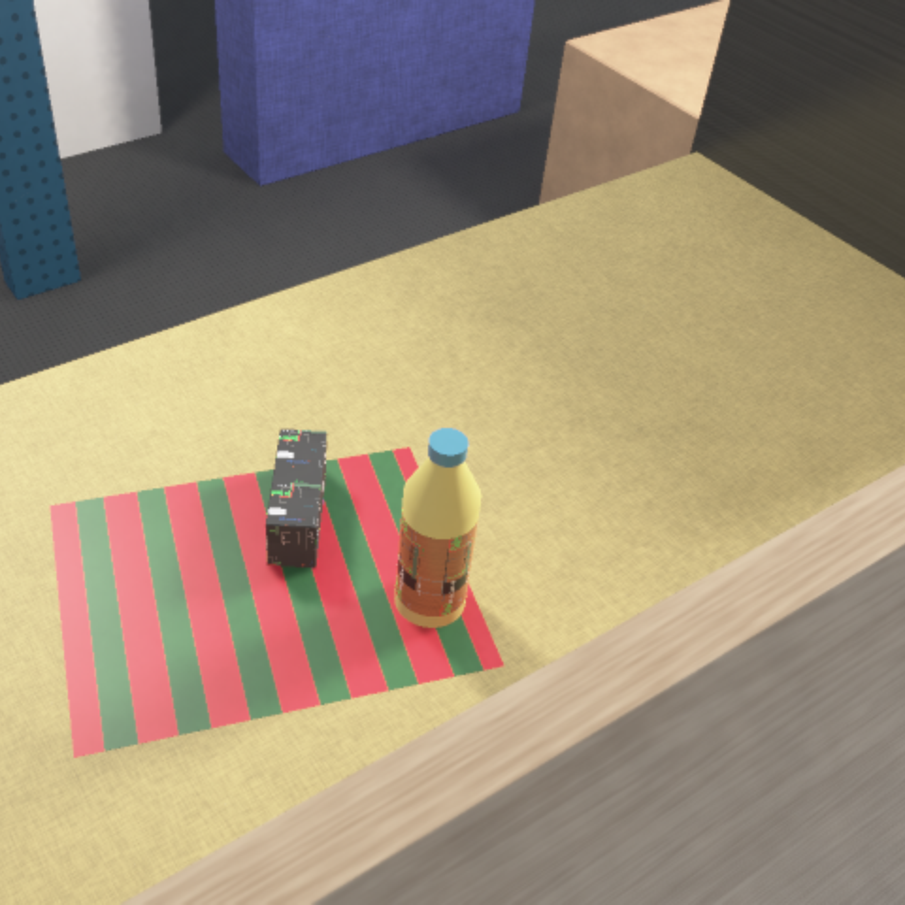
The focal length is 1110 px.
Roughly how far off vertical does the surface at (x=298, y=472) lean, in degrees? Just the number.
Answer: 90
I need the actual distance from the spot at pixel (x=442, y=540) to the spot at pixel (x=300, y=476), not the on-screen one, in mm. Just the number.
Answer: 180
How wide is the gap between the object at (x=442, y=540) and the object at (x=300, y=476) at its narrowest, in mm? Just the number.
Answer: 74
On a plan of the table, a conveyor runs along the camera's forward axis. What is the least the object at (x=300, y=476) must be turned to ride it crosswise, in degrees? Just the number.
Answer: 90
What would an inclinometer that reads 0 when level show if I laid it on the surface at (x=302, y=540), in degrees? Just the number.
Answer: 90
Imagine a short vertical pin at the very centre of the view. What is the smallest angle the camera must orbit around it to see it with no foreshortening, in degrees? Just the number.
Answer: 43
